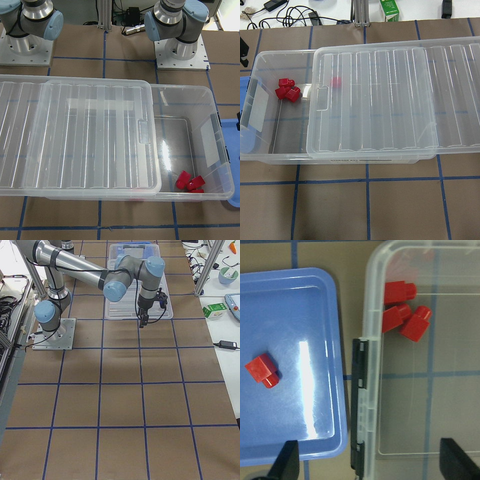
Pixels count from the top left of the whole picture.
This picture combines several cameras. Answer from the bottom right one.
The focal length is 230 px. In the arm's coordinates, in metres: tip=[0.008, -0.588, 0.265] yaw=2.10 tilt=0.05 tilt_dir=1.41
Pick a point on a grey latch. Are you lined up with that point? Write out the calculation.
Grey latch: pixel (356, 388)
Going straight down, the gripper lands at: (357, 397)
Gap right in the picture: about -0.002 m
Gap up in the picture: about 0.009 m
Picture right, in the arm's axes = (cos(yaw), sin(yaw)) = (cos(2.10), sin(2.10)) = (-0.505, 0.863)
Picture up, in the arm's axes = (-sin(yaw), cos(yaw)) = (-0.863, -0.505)
Move = gap right * picture right + gap up * picture up = -0.002 * (-0.505, 0.863) + 0.009 * (-0.863, -0.505) = (-0.007, -0.006) m
New position = tip + move = (0.008, -0.588) + (-0.007, -0.006) = (0.001, -0.594) m
Distance to move = sqrt((-0.007)^2 + (-0.006)^2) = 0.009 m
Lined up (within 0.02 m)? 0.009 < 0.02, so yes
